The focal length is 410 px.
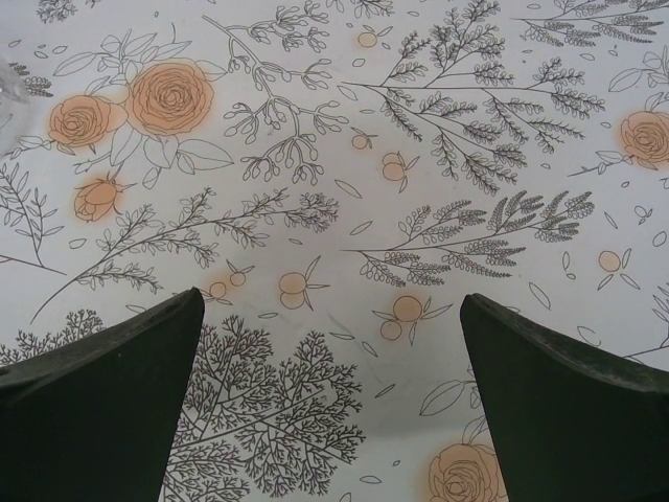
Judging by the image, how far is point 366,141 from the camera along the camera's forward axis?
185 millimetres

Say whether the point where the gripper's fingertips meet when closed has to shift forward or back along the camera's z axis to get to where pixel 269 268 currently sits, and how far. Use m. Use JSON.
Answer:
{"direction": "forward", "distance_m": 0.021}

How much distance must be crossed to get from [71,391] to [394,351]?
114 mm

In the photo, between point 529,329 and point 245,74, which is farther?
point 245,74

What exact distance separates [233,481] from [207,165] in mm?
128

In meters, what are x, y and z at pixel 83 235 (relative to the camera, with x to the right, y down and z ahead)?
(-0.107, -0.006, 0.172)

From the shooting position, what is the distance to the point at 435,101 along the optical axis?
0.191 metres

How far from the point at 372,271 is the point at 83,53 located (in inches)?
6.73

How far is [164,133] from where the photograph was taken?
0.184 metres

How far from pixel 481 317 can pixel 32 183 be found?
19.1 cm

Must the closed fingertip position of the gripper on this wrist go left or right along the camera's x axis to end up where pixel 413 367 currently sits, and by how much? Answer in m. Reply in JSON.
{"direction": "right", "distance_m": 0.032}

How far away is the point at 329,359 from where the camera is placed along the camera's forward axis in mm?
162

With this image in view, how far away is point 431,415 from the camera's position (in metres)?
0.157

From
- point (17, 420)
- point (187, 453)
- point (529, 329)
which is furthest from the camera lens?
point (187, 453)

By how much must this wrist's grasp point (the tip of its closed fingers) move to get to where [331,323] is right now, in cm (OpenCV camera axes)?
(0.0, 1.1, 1.6)

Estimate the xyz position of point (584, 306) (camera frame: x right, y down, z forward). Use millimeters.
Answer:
(103, 24, 169)

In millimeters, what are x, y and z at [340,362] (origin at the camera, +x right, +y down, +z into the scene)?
(1, 44, 162)

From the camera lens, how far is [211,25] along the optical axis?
19.9cm

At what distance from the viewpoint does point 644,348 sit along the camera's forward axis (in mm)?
165

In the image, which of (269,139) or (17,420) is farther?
(269,139)

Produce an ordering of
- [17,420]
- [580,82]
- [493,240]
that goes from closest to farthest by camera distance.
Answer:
1. [17,420]
2. [493,240]
3. [580,82]

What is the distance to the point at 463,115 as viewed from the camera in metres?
0.189

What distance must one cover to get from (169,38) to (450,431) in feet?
0.706

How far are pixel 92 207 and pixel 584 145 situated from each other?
0.221 m

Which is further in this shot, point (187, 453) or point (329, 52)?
point (329, 52)

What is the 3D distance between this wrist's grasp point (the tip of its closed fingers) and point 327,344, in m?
0.023

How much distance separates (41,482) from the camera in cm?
7.2
